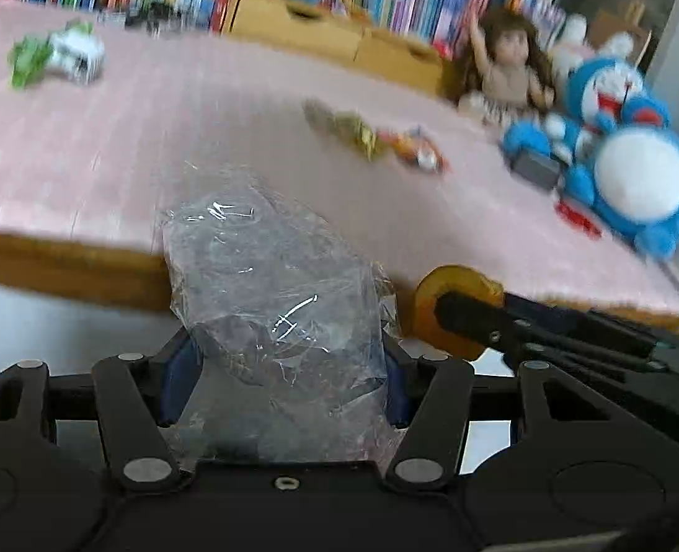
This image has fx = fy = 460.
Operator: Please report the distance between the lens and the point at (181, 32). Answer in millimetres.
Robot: About 600 millimetres.
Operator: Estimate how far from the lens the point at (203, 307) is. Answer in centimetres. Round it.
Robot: Depth: 14 centimetres.
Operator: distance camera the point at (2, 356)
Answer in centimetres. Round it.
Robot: I'd estimate 30 centimetres.
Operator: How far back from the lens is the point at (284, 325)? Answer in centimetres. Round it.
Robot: The depth is 14 centimetres.
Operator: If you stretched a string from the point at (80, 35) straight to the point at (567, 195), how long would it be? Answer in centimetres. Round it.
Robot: roughly 65 centimetres
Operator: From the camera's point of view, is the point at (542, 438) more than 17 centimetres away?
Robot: Nope.
